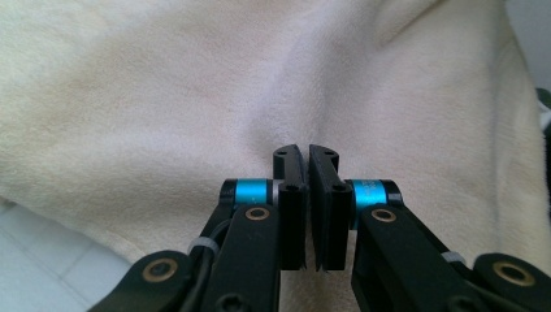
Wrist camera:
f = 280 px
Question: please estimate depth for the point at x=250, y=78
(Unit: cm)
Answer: 18.4 cm

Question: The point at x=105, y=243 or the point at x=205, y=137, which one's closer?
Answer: the point at x=105, y=243

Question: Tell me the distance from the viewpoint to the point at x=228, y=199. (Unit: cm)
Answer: 8.5 cm

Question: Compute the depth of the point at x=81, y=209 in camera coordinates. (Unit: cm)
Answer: 11.8 cm

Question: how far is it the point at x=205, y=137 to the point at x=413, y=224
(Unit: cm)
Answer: 10.9 cm

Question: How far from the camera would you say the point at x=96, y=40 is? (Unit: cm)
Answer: 19.7 cm

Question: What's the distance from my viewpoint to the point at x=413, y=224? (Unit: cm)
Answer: 6.9 cm

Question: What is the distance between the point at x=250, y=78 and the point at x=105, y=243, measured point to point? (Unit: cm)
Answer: 12.3 cm

